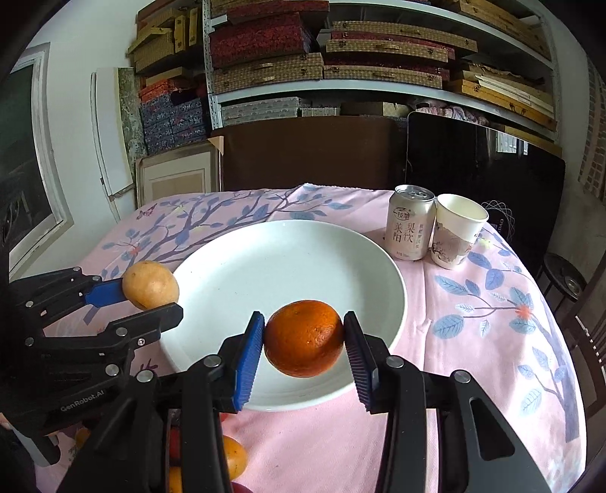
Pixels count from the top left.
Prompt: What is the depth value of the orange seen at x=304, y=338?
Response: 10.6 centimetres

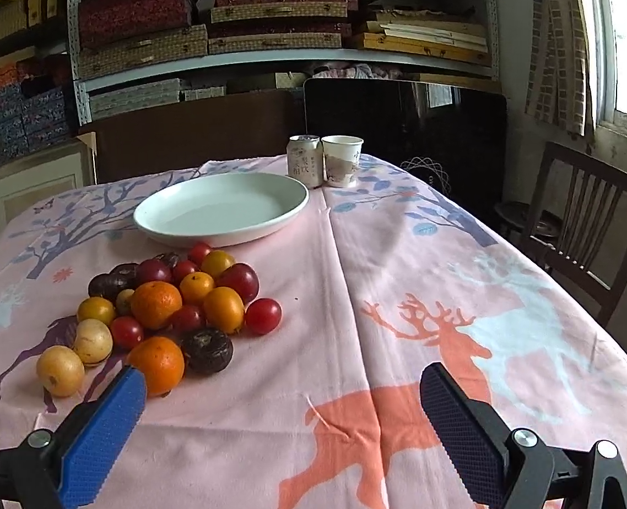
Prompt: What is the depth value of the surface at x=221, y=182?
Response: 57.6 centimetres

